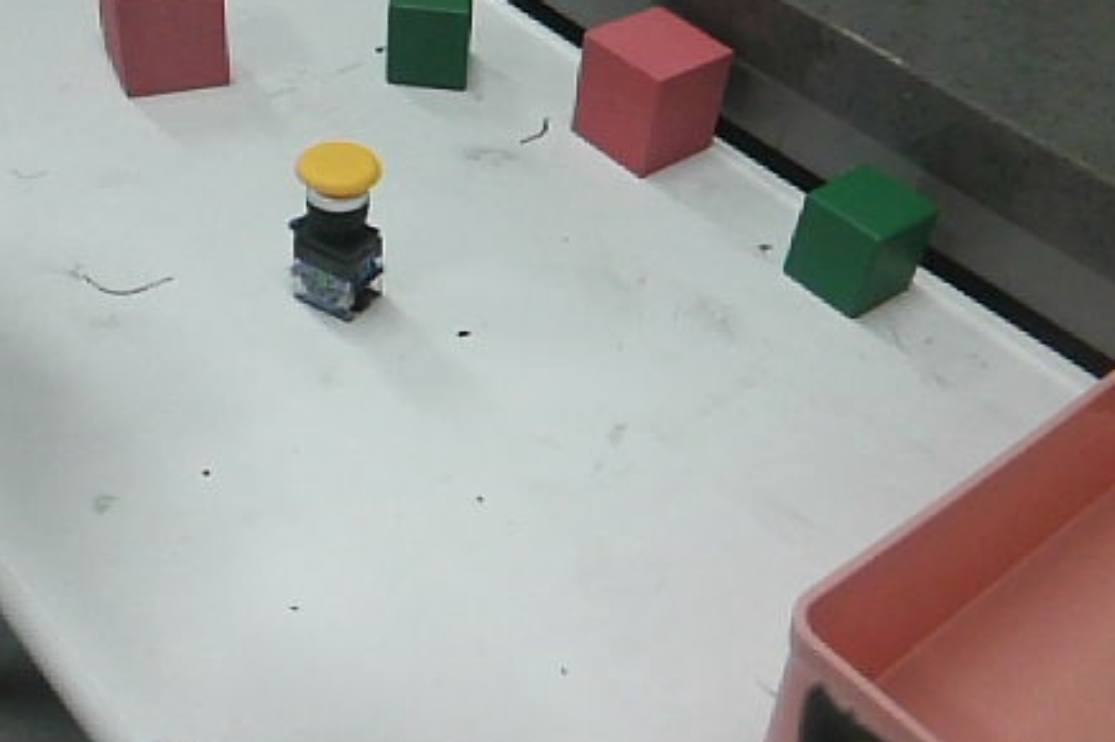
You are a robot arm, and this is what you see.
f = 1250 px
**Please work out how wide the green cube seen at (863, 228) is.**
6.2 centimeters.

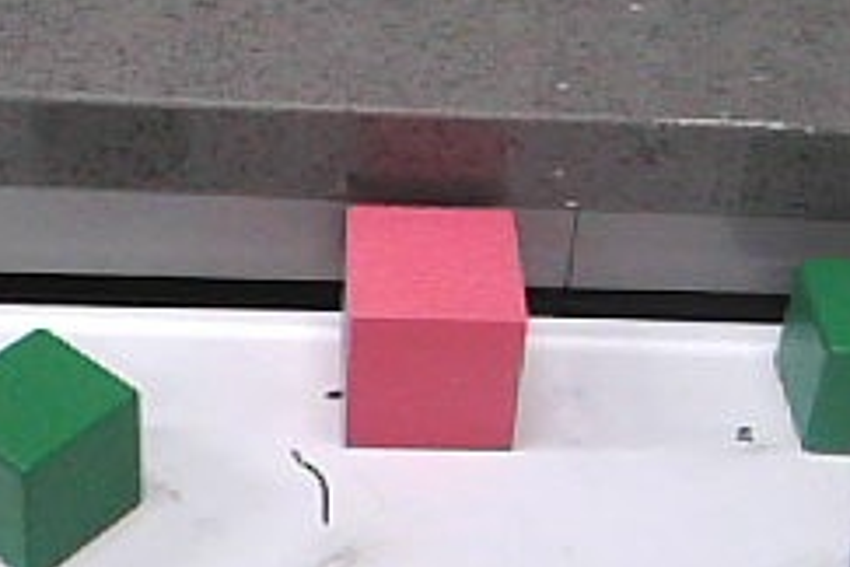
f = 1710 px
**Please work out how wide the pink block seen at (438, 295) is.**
5.9 centimeters.

